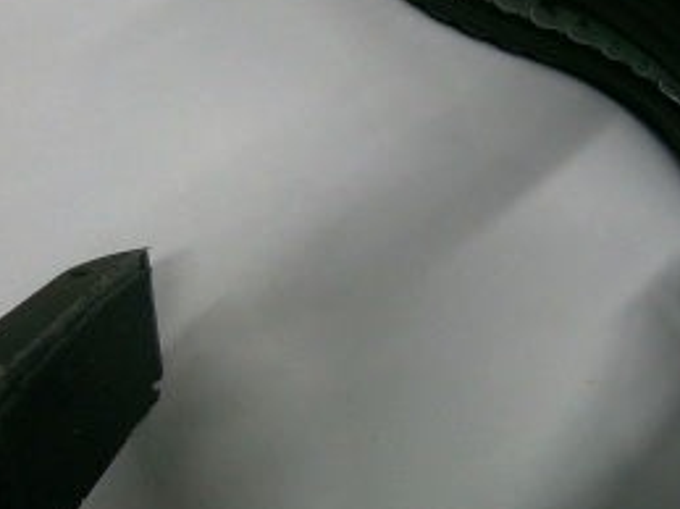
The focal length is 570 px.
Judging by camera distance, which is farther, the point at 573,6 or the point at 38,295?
the point at 573,6

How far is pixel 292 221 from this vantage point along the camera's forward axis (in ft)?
0.38

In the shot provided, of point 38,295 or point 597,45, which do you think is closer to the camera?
point 38,295

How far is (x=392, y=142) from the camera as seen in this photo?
12.3cm

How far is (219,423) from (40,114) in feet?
0.27

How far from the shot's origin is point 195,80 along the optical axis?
5.24 inches

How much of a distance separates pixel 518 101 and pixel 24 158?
10.9cm

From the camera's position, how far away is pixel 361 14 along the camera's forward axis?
0.453 feet

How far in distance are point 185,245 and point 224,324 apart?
1.9 cm

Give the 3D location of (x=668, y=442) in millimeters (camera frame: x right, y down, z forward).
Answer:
(56, 32, 95)

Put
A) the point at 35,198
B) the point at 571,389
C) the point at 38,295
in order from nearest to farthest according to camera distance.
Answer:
the point at 38,295, the point at 571,389, the point at 35,198

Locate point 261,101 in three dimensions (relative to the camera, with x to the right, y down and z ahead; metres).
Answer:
(-0.018, -0.035, 0.129)

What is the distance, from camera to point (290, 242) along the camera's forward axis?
11.5cm

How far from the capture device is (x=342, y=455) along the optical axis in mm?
99

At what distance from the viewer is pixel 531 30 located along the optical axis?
0.12 meters

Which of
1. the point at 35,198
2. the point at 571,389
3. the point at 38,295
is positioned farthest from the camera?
the point at 35,198

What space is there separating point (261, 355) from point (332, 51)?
7.3cm

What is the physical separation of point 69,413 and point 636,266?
99 millimetres

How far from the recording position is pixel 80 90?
134mm

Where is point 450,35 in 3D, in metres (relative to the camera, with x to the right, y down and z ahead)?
(0.027, -0.053, 0.134)

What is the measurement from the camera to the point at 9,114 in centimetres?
13.3

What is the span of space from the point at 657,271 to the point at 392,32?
8.0 centimetres

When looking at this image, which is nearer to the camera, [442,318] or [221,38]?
[442,318]
